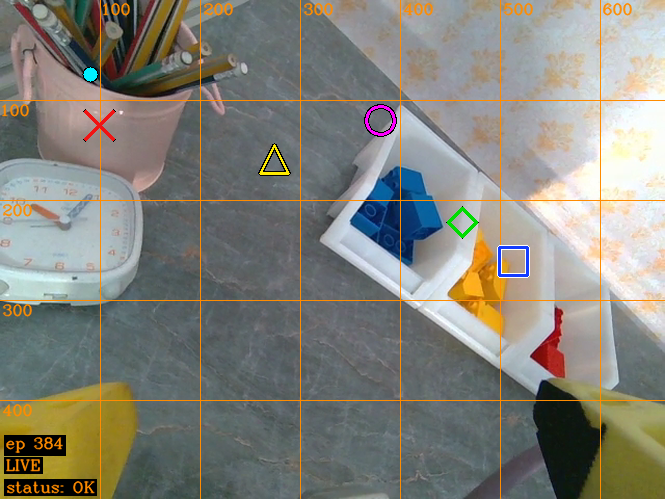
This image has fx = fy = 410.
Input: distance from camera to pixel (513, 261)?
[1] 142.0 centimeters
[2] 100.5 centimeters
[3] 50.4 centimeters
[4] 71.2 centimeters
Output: [3] 50.4 centimeters
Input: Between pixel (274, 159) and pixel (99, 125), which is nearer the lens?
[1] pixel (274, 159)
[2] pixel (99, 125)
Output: [2] pixel (99, 125)
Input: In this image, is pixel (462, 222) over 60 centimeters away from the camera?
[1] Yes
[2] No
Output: [2] No
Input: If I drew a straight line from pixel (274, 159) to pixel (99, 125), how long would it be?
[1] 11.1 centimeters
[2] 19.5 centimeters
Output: [2] 19.5 centimeters
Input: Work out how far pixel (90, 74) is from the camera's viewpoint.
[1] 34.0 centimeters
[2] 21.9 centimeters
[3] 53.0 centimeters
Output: [2] 21.9 centimeters
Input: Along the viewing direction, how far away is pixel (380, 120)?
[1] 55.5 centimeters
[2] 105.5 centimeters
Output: [1] 55.5 centimeters
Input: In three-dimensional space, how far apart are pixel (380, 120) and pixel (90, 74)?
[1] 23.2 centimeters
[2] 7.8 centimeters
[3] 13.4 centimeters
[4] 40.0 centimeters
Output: [4] 40.0 centimeters
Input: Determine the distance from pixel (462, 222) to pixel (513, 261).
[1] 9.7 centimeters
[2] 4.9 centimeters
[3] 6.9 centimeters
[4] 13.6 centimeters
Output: [4] 13.6 centimeters
